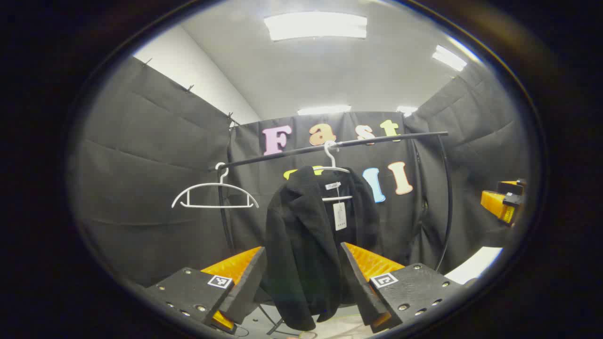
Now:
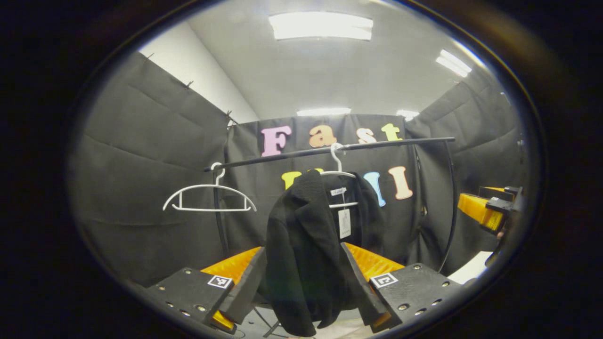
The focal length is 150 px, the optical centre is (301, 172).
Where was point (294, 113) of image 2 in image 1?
[295, 112]
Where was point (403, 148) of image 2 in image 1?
[402, 144]
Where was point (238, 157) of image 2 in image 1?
[240, 157]
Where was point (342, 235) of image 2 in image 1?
[337, 227]
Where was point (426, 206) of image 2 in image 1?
[426, 202]
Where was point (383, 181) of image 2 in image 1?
[383, 177]
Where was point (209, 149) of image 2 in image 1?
[213, 150]
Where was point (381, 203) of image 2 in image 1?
[380, 198]
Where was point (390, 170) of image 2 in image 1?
[389, 166]
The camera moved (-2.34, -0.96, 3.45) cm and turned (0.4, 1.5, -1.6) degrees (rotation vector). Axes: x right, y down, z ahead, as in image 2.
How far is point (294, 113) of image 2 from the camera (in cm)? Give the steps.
In image 1: (295, 112)
Lens distortion: too large to triangulate
Estimated depth ~ 315.8 cm
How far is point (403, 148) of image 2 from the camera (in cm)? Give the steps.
In image 1: (402, 144)
Lens distortion: too large to triangulate
Estimated depth ~ 105.5 cm
